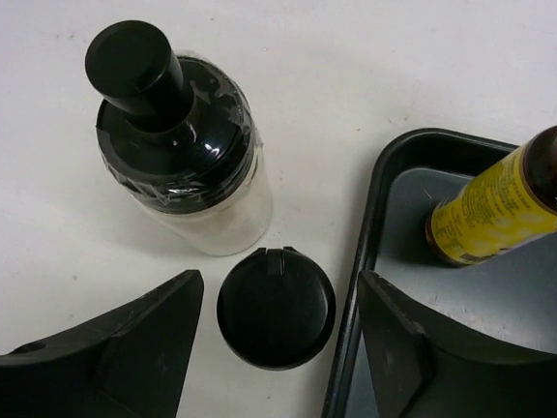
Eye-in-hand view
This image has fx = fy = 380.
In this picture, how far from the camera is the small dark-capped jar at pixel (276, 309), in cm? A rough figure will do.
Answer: About 13 cm.
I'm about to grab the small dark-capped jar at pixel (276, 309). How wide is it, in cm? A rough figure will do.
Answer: About 4 cm.
